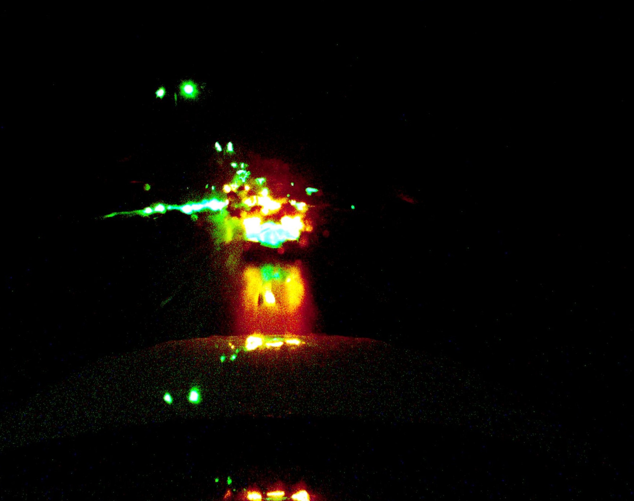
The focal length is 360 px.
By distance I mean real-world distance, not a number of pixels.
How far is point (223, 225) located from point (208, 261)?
48.8 meters

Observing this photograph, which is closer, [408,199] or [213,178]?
[408,199]

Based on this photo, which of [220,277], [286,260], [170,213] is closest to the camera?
[220,277]

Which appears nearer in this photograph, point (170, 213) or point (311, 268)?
point (311, 268)

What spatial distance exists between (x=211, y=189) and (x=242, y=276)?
5134 cm

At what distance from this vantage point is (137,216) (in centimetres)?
1734

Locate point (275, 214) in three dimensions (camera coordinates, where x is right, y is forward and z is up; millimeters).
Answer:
(-1149, 9874, 967)

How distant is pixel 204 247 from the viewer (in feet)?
36.6

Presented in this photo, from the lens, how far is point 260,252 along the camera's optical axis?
9.98m

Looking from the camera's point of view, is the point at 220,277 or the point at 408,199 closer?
the point at 220,277

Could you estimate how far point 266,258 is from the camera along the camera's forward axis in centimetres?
939

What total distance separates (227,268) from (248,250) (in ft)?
6.96

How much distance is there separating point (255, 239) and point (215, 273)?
2.62 m

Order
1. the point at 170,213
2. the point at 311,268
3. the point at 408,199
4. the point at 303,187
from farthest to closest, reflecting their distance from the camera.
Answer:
1. the point at 303,187
2. the point at 408,199
3. the point at 170,213
4. the point at 311,268

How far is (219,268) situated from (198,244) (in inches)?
178

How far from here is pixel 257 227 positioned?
9777 mm

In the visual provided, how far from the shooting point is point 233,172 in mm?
55364

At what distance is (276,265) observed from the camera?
8367 millimetres

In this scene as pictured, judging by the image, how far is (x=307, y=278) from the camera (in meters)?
6.94

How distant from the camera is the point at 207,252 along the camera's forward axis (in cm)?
1013

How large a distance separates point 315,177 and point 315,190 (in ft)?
6.75

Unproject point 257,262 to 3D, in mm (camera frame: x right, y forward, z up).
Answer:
(-1391, 8493, -308)

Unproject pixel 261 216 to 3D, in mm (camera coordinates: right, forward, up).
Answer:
(-1512, 9793, 902)
